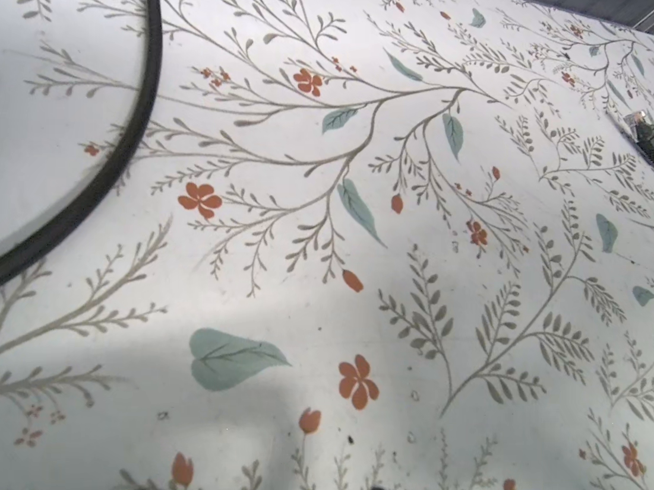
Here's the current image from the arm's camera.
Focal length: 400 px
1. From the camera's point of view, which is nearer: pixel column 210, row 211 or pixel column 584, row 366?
pixel column 210, row 211
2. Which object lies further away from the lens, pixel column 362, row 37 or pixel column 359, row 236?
pixel column 362, row 37
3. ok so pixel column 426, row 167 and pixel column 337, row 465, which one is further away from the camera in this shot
pixel column 426, row 167
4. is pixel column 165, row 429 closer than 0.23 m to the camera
yep
